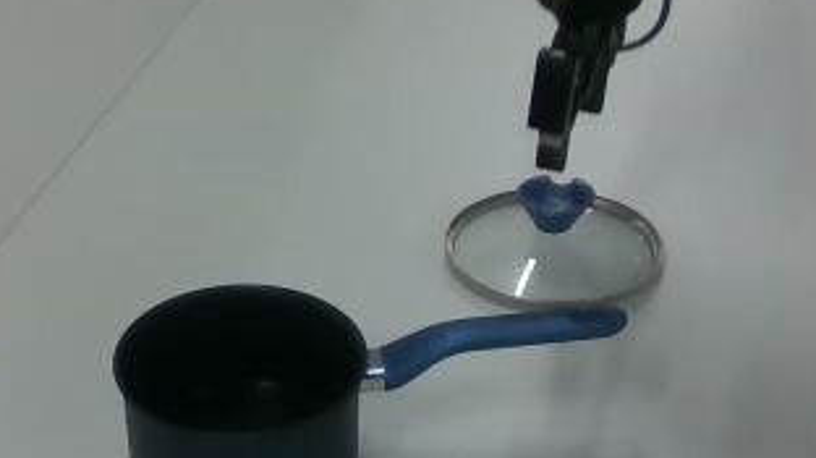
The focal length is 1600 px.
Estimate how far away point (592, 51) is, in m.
1.14
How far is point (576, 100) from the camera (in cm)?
114.3
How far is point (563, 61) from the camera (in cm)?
110.6
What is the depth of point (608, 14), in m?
1.11
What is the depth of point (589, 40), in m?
1.13
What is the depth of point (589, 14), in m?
1.11
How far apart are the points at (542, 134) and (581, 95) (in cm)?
3.9
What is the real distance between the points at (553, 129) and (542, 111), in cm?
2.5
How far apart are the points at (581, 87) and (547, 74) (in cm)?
4.1
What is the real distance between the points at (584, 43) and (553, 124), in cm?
6.0
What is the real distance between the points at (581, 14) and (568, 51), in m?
0.03
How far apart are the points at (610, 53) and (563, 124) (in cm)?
10.0
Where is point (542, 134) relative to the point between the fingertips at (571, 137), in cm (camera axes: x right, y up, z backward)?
-3.5, -0.5, 5.6
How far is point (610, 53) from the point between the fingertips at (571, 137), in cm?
6.9
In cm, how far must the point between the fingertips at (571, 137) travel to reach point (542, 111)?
7.3
